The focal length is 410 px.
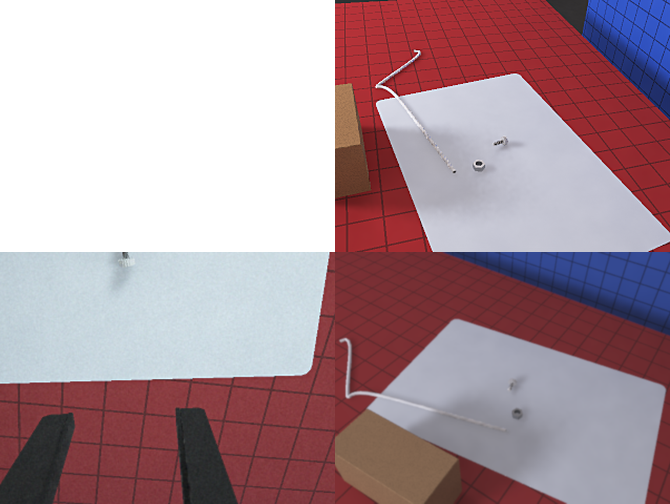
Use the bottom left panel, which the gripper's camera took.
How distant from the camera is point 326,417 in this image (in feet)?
1.526

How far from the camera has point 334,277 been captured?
39.3cm

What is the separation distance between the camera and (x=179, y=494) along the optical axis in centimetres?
50.5

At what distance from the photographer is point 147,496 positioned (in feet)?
1.652

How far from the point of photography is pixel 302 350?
0.426 metres

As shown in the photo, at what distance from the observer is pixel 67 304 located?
39.2 cm
